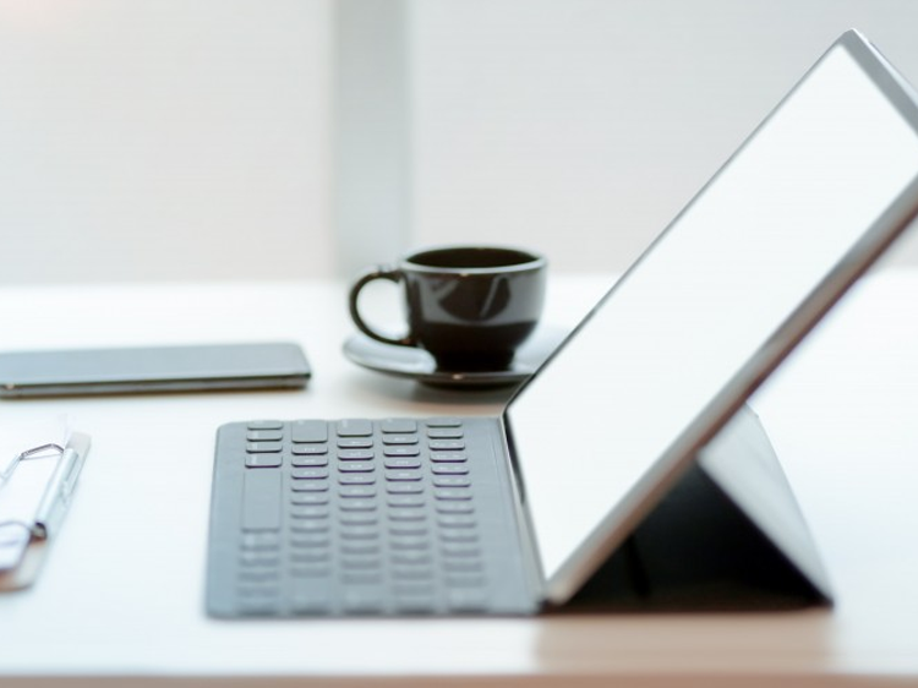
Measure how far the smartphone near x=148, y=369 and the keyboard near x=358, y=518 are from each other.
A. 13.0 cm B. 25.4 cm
B
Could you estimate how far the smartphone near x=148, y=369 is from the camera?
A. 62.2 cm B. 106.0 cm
B
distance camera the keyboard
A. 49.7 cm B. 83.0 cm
B
